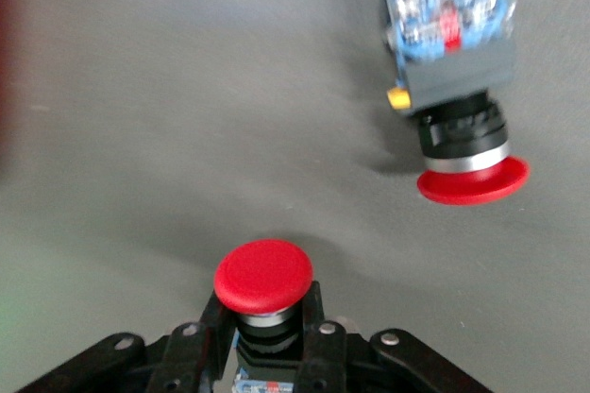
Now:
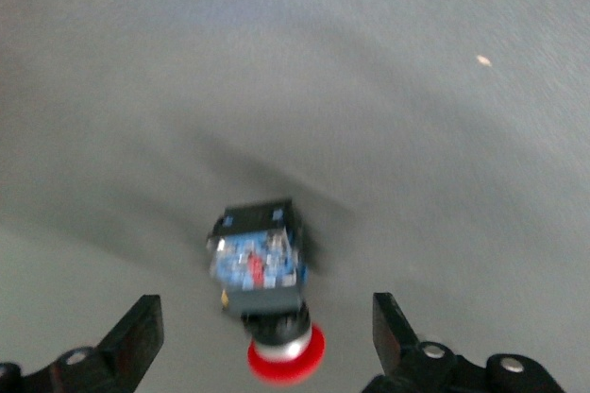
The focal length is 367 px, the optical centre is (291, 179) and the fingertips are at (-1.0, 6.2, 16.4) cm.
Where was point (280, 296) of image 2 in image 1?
[483, 65]
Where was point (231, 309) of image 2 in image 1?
[411, 107]
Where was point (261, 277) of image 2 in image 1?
[457, 38]
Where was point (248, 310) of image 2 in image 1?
[435, 99]
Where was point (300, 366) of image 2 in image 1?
[493, 185]
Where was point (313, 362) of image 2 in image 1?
[510, 182]
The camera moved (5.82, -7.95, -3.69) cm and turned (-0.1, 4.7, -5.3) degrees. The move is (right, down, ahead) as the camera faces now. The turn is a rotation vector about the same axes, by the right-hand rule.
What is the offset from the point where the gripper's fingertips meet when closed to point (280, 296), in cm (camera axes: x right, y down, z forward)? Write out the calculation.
Match in image 1: (483, 65)
Lens distortion: small
Without the rotation = (483, 65) rotated by (0.1, -4.7, 5.3) degrees = (455, 85)
Parallax in y = 85 − 296 = -211 px
Pixels from centre = 85 − 179 = -94 px
Depth = (focal length × move down − pixels from centre × move ahead) ÷ parallax = (367 × (-7.95) − (-94) × (-3.69)) ÷ (-211) = (-2917.65 − 346.86) ÷ (-211) = -3264.51 ÷ (-211) = 15.5 cm
Right of the camera = (x − centre x) × depth ÷ focal length = (280 − 291) × 15.5 ÷ 367 = -0.5 cm
Down from the camera = (y − centre y) × depth ÷ focal length = (296 − 179) × 15.5 ÷ 367 = 4.9 cm
From the fingertips = (right, down, depth) − fingertips = (-0.5, 4.9, 15.5) − (-1.0, 6.2, 16.4) = (0.5, -1.3, -0.9) cm
Between the fingers? maybe
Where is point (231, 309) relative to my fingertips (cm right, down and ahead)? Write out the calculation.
Match in image 1: (411, 107)
Lens distortion: small
Without the rotation = (411, 107) rotated by (0.1, -4.7, 5.3) degrees = (385, 118)
Parallax in y = 118 − 309 = -191 px
Pixels from centre = 118 − 179 = -61 px
Depth = (focal length × move down − pixels from centre × move ahead) ÷ parallax = (367 × (-7.95) − (-61) × (-3.69)) ÷ (-191) = (-2917.65 − 225.09) ÷ (-191) = -3142.74 ÷ (-191) = 16.5 cm
Right of the camera = (x − centre x) × depth ÷ focal length = (231 − 291) × 16.5 ÷ 367 = -2.7 cm
Down from the camera = (y − centre y) × depth ÷ focal length = (309 − 179) × 16.5 ÷ 367 = 5.8 cm
From the fingertips = (right, down, depth) − fingertips = (-2.7, 5.8, 16.5) − (-1.0, 6.2, 16.4) = (-1.7, -0.4, 0.1) cm
Between the fingers? yes
